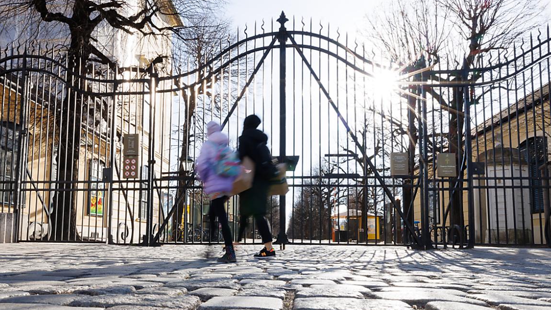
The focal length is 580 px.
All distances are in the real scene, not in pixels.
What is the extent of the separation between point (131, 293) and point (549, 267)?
194 inches

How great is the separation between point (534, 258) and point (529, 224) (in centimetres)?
1370

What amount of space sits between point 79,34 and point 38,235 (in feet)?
17.6

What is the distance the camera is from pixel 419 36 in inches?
785

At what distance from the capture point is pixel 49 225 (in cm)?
1181

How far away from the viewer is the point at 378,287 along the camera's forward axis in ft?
13.3

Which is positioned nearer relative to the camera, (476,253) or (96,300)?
(96,300)

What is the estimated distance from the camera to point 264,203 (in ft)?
23.9

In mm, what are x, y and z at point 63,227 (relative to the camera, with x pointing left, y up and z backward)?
(4226, -1436, -11616)

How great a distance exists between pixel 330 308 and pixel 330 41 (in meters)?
8.29

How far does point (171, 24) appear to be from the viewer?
2368 centimetres

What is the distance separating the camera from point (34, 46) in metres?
11.9

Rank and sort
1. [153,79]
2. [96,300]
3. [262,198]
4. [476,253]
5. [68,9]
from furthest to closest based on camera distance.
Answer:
[68,9] > [153,79] > [476,253] > [262,198] > [96,300]

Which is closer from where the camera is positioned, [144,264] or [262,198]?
[144,264]

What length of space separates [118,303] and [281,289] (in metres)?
1.20

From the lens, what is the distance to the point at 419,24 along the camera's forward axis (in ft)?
64.9

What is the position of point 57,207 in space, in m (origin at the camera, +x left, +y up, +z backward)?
(4.52, -1.10, -12.09)

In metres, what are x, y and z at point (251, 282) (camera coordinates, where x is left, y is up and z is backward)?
(0.18, -0.94, -4.31)

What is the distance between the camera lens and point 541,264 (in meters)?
6.95

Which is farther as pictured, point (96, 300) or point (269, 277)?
point (269, 277)

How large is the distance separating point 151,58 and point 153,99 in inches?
476

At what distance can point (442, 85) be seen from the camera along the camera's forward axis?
33.2ft

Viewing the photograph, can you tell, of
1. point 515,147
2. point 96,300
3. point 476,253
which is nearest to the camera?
point 96,300
